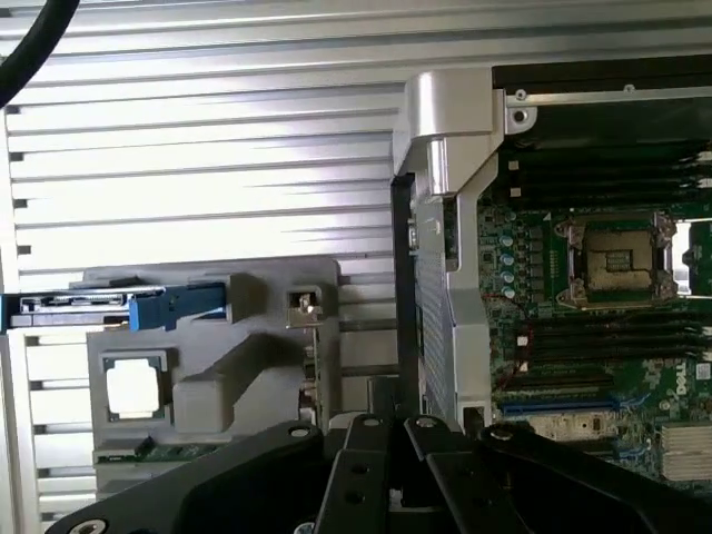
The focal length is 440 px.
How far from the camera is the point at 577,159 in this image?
0.343 metres

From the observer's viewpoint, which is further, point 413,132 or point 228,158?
point 228,158

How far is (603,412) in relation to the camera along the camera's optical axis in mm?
356

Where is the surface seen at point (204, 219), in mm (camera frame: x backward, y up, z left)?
(-377, 45, 130)

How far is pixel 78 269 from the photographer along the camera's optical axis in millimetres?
379

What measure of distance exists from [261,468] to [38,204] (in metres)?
0.396

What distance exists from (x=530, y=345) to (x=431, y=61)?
247mm

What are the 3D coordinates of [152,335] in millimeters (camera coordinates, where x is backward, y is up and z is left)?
(-375, -55, 174)

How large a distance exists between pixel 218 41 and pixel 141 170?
0.417 ft

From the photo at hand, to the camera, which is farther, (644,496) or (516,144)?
(516,144)

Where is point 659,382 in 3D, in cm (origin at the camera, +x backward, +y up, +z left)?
(-35.4, -9.0, -24.8)

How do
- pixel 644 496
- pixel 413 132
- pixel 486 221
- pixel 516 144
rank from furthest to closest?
1. pixel 486 221
2. pixel 516 144
3. pixel 413 132
4. pixel 644 496

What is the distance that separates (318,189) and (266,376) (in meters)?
0.166

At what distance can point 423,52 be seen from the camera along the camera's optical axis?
36.3 centimetres

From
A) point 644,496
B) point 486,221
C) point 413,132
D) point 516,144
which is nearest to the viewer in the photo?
point 644,496

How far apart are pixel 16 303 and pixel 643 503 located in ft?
0.891

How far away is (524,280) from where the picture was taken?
0.352 metres

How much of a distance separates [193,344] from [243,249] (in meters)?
0.092

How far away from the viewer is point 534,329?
0.350 meters

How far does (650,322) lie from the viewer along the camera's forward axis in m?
0.349

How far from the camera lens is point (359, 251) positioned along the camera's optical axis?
0.376 metres

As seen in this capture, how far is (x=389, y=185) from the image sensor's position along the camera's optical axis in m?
0.372

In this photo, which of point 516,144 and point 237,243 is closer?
point 516,144
